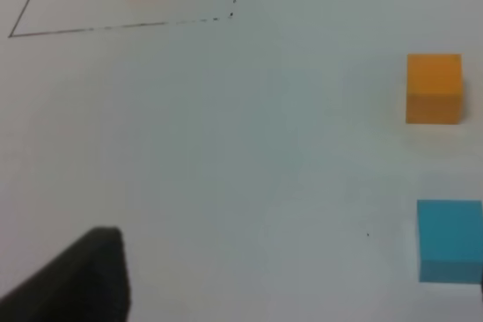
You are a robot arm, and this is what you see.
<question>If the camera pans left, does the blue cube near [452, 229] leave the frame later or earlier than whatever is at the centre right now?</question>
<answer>earlier</answer>
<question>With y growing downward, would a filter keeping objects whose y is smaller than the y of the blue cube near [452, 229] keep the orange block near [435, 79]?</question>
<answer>yes</answer>
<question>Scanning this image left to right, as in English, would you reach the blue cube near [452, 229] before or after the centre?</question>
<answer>after</answer>
